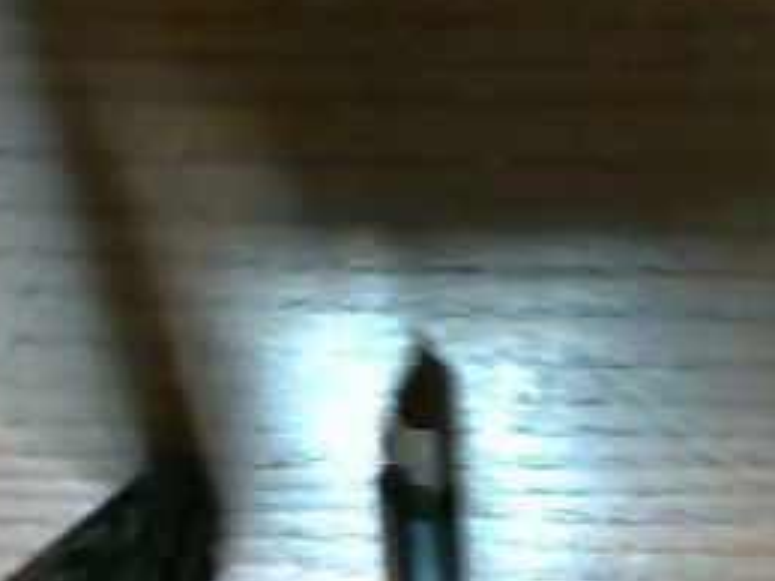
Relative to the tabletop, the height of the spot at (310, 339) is 0 centimeters.
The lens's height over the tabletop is 7 centimeters.
